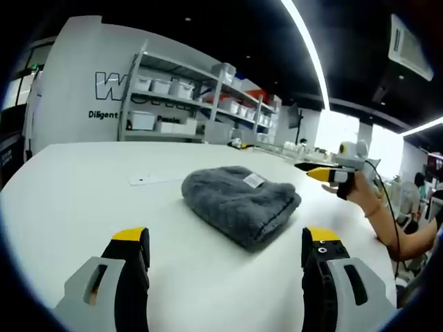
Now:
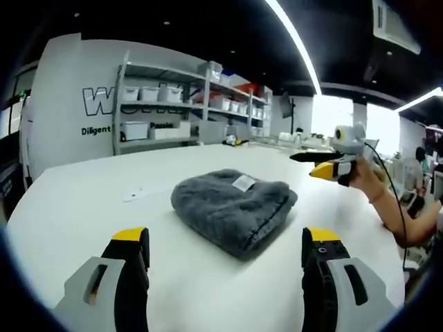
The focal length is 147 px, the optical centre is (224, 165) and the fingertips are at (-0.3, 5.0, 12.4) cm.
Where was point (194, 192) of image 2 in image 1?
[206, 182]
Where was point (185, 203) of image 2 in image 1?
[196, 192]
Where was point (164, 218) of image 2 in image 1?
[172, 207]
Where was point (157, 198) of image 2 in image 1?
[165, 187]
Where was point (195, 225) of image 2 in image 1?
[206, 213]
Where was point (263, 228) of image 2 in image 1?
[271, 222]
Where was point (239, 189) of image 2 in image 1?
[249, 185]
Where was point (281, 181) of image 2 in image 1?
[288, 183]
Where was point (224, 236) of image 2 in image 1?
[236, 224]
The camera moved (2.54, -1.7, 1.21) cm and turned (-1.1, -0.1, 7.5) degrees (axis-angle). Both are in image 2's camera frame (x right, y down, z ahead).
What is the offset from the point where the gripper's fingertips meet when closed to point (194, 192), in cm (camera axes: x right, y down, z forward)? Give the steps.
Match in image 1: (206, 182)
Lens distortion: too large to triangulate
Depth by eye: about 24.5 cm
Right of the camera: about -5.2 cm
Down from the camera: about 4.7 cm
From the fingertips = (right, down, depth) - fingertips = (-5.2, 4.7, 24.5) - (-0.3, 5.0, 12.4) = (-4.9, -0.3, 12.1) cm
Between the fingers? no
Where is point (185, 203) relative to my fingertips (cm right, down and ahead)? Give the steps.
Match in image 1: (196, 192)
Lens distortion: too large to triangulate
Depth by eye: about 23.2 cm
Right of the camera: about -6.5 cm
Down from the camera: about 6.4 cm
From the fingertips = (right, down, depth) - fingertips = (-6.5, 6.4, 23.2) - (-0.3, 5.0, 12.4) = (-6.2, 1.4, 10.8) cm
Between the fingers? no
